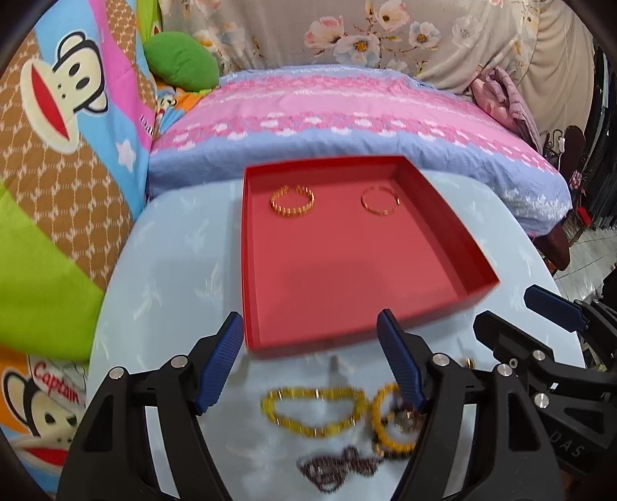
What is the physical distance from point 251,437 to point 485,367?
0.768 feet

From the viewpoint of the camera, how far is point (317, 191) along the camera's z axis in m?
0.338

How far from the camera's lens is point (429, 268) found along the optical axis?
9.88 inches

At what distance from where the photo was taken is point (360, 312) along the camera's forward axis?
0.220 metres

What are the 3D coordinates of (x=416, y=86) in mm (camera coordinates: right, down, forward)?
(501, -763, 821)

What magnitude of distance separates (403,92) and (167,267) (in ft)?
3.089

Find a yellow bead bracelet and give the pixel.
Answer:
[314, 411]

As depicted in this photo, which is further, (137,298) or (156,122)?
(156,122)

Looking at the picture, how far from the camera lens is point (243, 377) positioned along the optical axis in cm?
18.2

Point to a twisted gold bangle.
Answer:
(292, 201)

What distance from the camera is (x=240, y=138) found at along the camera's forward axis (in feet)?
1.270

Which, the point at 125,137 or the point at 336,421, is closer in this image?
the point at 336,421

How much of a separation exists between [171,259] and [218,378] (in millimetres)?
236

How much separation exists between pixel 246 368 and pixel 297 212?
0.198 meters

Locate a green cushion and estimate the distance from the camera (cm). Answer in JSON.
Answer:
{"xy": [179, 66], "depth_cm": 51.1}

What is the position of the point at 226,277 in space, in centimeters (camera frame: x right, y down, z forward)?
(-9.1, 2.9, 25.0)

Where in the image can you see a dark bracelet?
(338, 468)

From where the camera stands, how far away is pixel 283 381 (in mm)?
182

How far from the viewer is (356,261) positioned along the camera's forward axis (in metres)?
0.260

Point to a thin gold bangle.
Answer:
(380, 199)

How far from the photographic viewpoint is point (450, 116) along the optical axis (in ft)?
1.873

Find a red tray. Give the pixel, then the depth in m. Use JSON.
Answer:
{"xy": [444, 216], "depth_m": 0.261}

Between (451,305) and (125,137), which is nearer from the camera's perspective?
(451,305)
